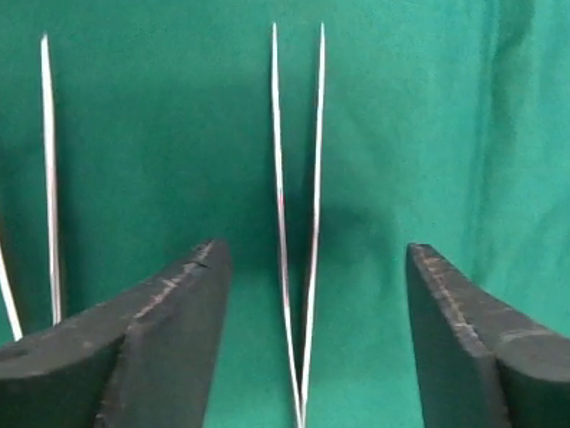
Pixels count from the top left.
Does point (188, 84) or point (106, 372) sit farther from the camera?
point (188, 84)
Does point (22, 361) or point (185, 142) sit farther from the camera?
point (185, 142)
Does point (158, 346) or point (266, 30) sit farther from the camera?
point (266, 30)
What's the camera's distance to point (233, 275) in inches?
6.4 inches
